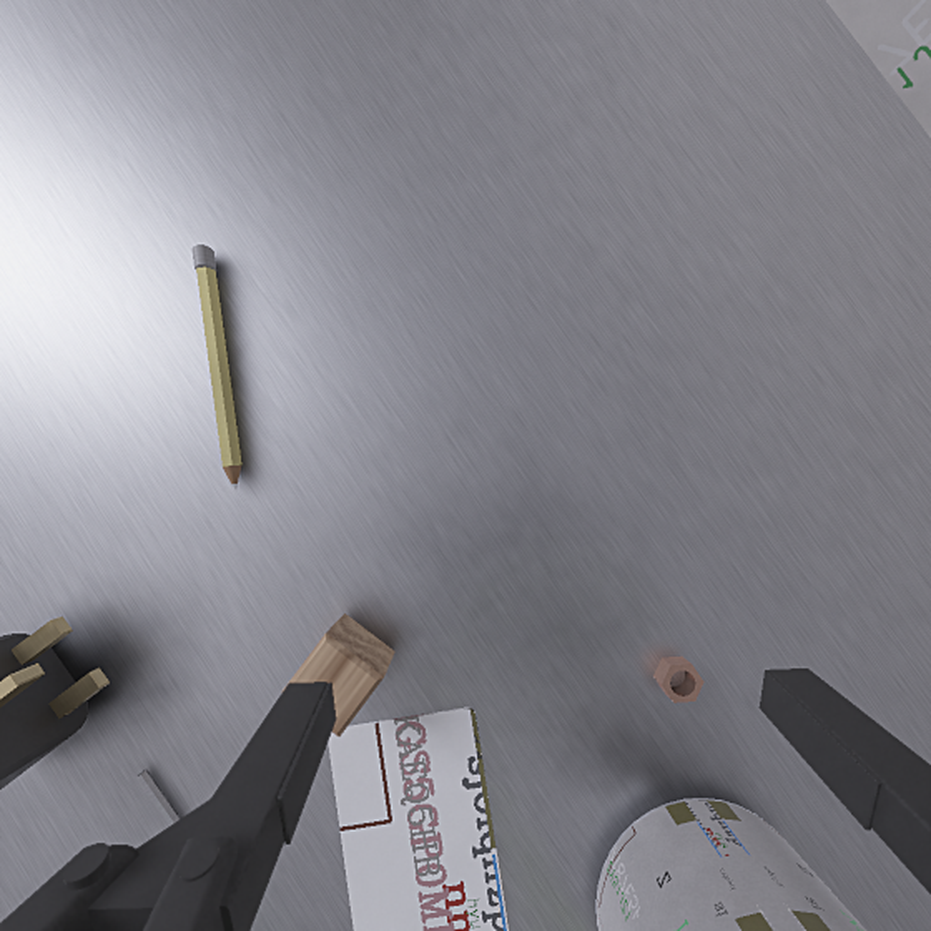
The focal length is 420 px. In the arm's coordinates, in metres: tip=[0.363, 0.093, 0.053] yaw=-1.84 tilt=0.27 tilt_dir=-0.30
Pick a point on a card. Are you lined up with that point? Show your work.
Card: pixel (418, 825)
Going straight down, the gripper lands at: (514, 610)
Error right in the picture ≈ -0.038 m
Error up in the picture ≈ -0.074 m
Picture right, in the arm's axes = (cos(yaw), sin(yaw)) = (cos(-1.84), sin(-1.84)) = (-0.266, -0.964)
Picture up, in the arm's axes = (-sin(yaw), cos(yaw)) = (0.964, -0.266)
Move = error right × picture right + error up × picture up = -0.038 × (-0.266, -0.964) + (-0.074) × (0.964, -0.266) = (-0.061, 0.056) m
Goal = tip + move = (0.363, 0.093) + (-0.061, 0.056) = (0.302, 0.149) m
Distance to move = √((-0.061)² + 0.056²) = 0.083 m
Lined up (within 0.02 m)? 0.083 ≥ 0.02, so no
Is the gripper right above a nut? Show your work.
Nut: pixel (685, 687)
Going straight down, the gripper lands at: (514, 610)
Error right in the picture ≈ 0.060 m
Error up in the picture ≈ -0.028 m
Picture right, in the arm's axes = (cos(yaw), sin(yaw)) = (cos(-1.84), sin(-1.84)) = (-0.266, -0.964)
Picture up, in the arm's axes = (-sin(yaw), cos(yaw)) = (0.964, -0.266)
Move = error right × picture right + error up × picture up = 0.060 × (-0.266, -0.964) + (-0.028) × (0.964, -0.266) = (-0.043, -0.050) m
Goal = tip + move = (0.363, 0.093) + (-0.043, -0.050) = (0.320, 0.043) m
Distance to move = √((-0.043)² + (-0.050)²) = 0.066 m
Lined up (within 0.02 m)? 0.066 ≥ 0.02, so no
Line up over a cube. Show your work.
Cube: pixel (348, 667)
Going straight down, the gripper lands at: (514, 610)
Error right in the picture ≈ -0.055 m
Error up in the picture ≈ -0.009 m
Picture right, in the arm's axes = (cos(yaw), sin(yaw)) = (cos(-1.84), sin(-1.84)) = (-0.266, -0.964)
Picture up, in the arm's axes = (-sin(yaw), cos(yaw)) = (0.964, -0.266)
Move = error right × picture right + error up × picture up = -0.055 × (-0.266, -0.964) + (-0.009) × (0.964, -0.266) = (0.006, 0.055) m
Goal = tip + move = (0.363, 0.093) + (0.006, 0.055) = (0.369, 0.148) m
Distance to move = √(0.006² + 0.055²) = 0.055 m
Lined up already (within 0.02 m)? 0.055 ≥ 0.02, so no
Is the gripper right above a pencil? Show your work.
Pencil: pixel (218, 361)
Going straight down, the gripper lands at: (514, 610)
Error right in the picture ≈ -0.104 m
Error up in the picture ≈ 0.095 m
Picture right, in the arm's axes = (cos(yaw), sin(yaw)) = (cos(-1.84), sin(-1.84)) = (-0.266, -0.964)
Picture up, in the arm's axes = (-sin(yaw), cos(yaw)) = (0.964, -0.266)
Move = error right × picture right + error up × picture up = -0.104 × (-0.266, -0.964) + 0.095 × (0.964, -0.266) = (0.119, 0.075) m
Goal = tip + move = (0.363, 0.093) + (0.119, 0.075) = (0.482, 0.168) m
Distance to move = √(0.119² + 0.075²) = 0.141 m
Lined up (within 0.02 m)? 0.141 ≥ 0.02, so no
